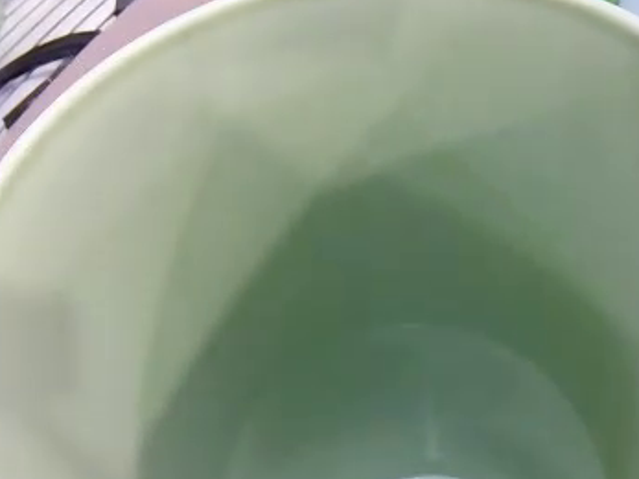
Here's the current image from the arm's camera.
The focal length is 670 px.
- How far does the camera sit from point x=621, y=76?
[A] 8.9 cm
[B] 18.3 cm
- A
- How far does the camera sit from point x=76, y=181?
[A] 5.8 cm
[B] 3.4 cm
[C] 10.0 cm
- C
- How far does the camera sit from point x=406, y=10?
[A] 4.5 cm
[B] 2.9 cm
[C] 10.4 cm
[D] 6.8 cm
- C
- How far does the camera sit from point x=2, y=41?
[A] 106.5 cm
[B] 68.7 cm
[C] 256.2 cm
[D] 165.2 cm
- B
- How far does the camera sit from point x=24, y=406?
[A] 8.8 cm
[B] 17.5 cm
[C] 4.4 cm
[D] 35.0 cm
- A
